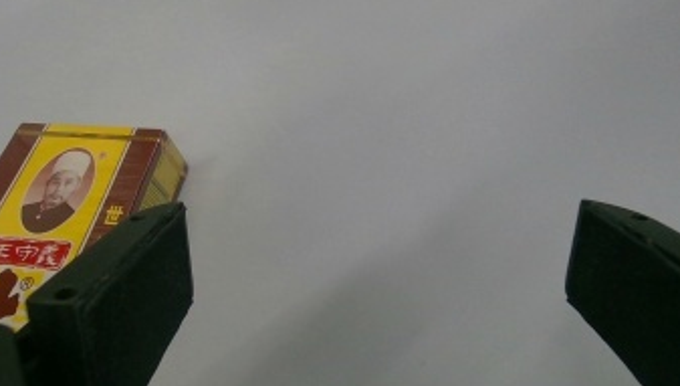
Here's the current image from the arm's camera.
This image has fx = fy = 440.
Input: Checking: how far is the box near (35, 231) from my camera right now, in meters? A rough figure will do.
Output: 0.14 m
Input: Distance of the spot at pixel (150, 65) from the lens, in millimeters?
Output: 205 mm
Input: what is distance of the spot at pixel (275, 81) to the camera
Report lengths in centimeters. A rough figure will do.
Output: 19 cm
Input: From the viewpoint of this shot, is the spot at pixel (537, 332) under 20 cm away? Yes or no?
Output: yes
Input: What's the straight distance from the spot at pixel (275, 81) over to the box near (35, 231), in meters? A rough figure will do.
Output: 0.11 m
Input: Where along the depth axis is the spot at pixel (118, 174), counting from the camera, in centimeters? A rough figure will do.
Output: 15 cm
